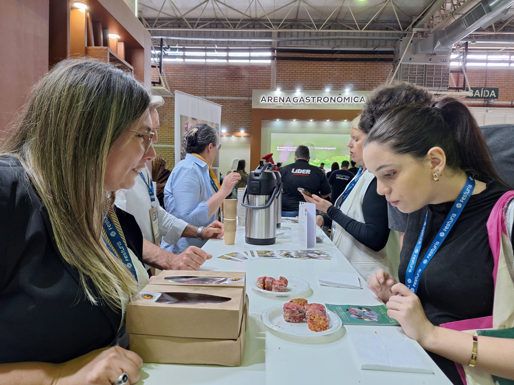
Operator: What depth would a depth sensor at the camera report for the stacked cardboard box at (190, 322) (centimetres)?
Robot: 69.2
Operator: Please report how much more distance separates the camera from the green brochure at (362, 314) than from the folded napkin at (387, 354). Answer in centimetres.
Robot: 16.5
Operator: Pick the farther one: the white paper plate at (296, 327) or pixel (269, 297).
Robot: pixel (269, 297)
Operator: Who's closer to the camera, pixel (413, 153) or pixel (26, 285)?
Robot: pixel (26, 285)
